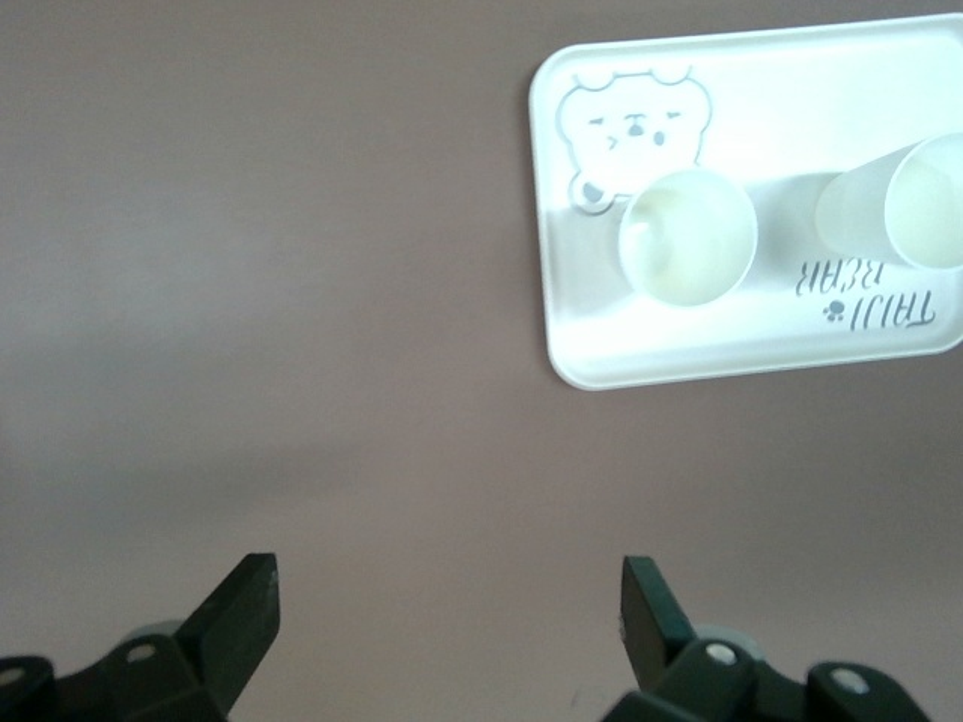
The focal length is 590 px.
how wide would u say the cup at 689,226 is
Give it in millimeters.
88 mm.
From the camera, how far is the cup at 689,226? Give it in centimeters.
39 cm.
